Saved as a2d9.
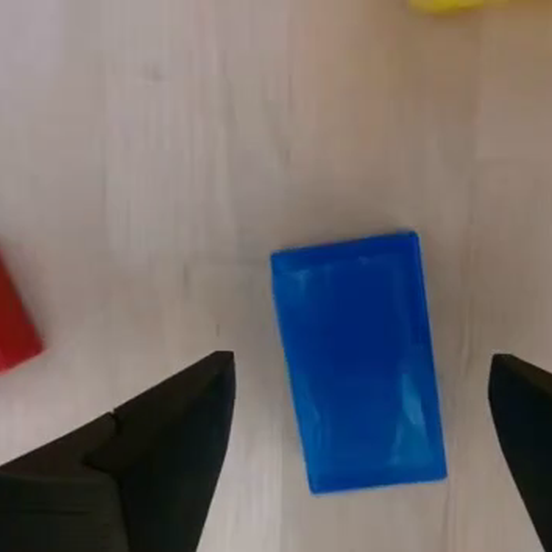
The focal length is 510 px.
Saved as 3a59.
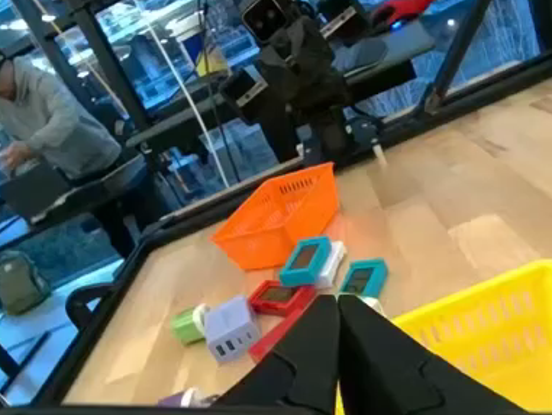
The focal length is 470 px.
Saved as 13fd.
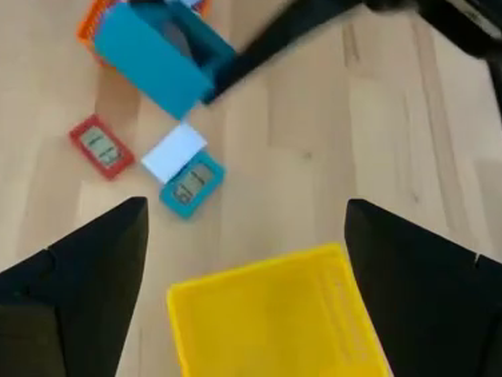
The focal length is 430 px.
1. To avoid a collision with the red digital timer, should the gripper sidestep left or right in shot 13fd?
Right
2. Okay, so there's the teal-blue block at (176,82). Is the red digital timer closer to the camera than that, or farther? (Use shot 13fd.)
Farther
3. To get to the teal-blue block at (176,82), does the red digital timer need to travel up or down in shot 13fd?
Up
